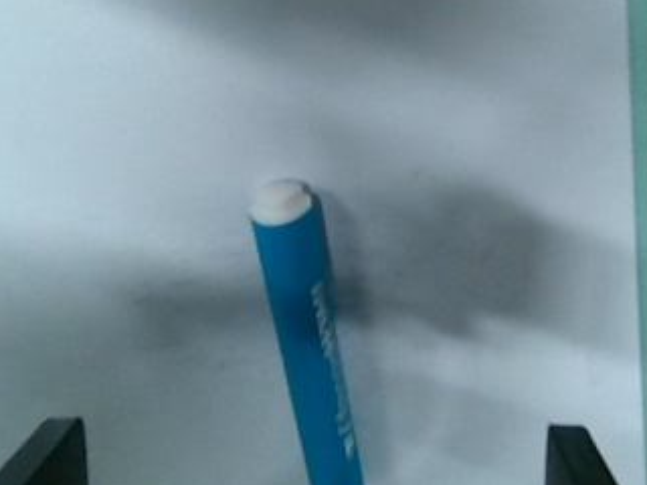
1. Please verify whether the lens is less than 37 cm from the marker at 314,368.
yes
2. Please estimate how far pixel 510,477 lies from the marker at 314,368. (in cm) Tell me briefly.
Roughly 7.4 cm.
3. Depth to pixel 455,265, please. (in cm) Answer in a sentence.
Its depth is about 20.4 cm.
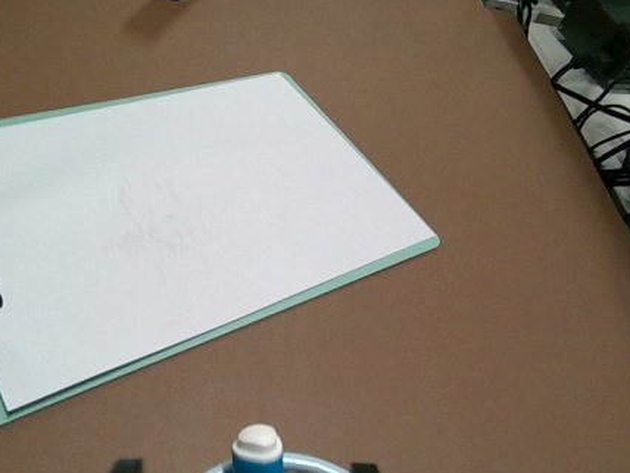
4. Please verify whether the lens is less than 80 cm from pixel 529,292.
yes
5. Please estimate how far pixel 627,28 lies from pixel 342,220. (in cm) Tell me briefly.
Roughly 44.4 cm.
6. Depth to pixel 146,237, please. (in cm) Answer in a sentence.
Its depth is about 35.2 cm.
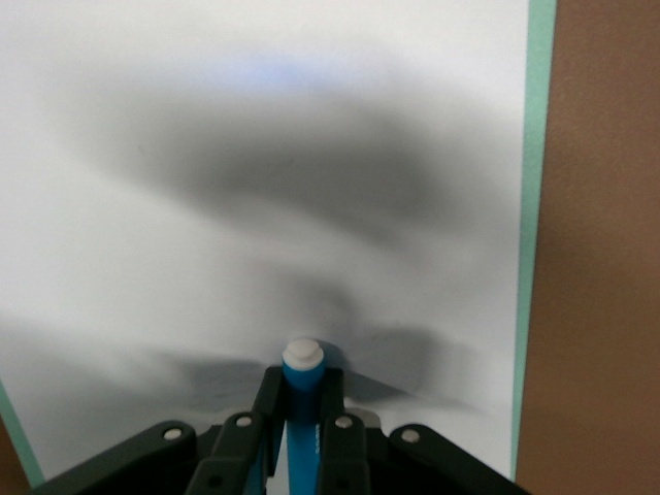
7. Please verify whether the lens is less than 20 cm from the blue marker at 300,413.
yes
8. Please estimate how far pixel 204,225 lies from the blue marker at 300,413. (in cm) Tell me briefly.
Roughly 7.9 cm.
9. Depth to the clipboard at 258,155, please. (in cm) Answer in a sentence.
Its depth is about 13.3 cm.
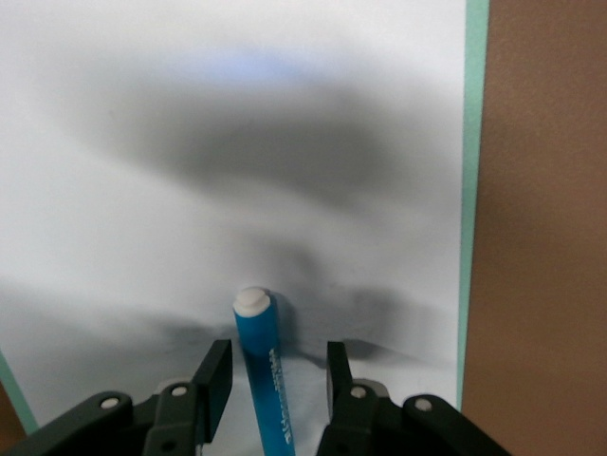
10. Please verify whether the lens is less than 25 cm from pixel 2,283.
yes
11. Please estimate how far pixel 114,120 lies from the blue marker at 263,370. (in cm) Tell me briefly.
Roughly 11.3 cm.
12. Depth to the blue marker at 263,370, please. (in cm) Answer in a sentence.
Its depth is about 15.2 cm.
